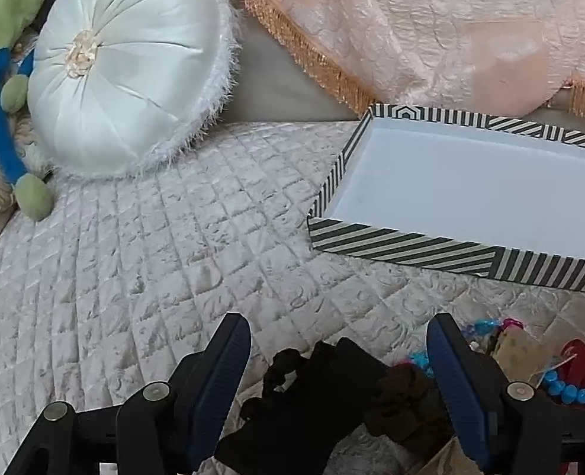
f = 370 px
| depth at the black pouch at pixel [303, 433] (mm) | 165 |
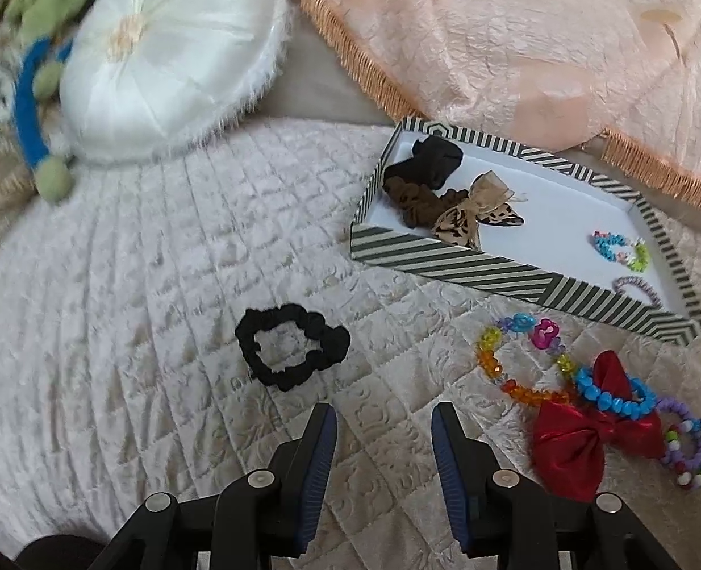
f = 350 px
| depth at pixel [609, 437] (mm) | 148 |
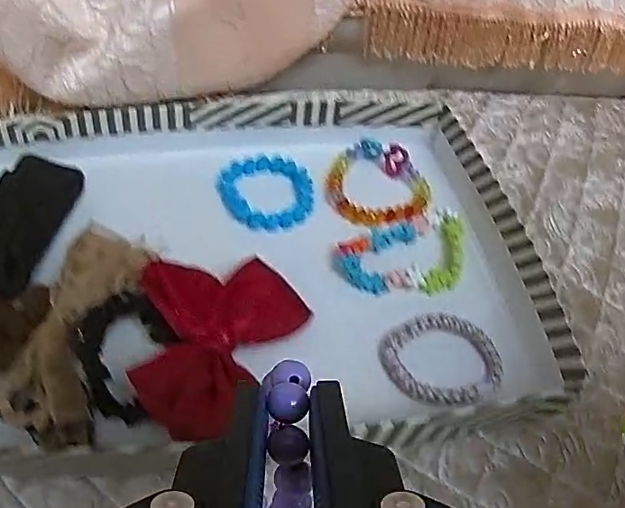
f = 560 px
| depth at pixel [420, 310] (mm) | 302 |
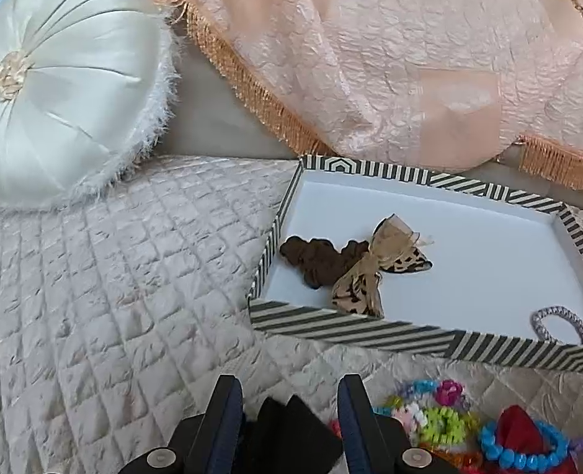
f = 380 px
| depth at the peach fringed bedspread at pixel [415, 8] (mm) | 408 |
